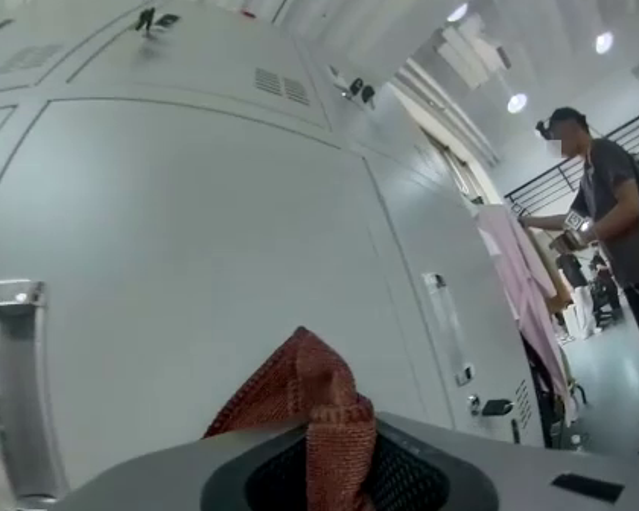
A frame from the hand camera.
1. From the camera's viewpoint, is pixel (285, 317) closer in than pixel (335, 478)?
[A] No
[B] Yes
A
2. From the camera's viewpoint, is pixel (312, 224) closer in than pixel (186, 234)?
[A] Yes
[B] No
B
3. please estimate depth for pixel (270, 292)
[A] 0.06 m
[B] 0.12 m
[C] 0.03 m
B
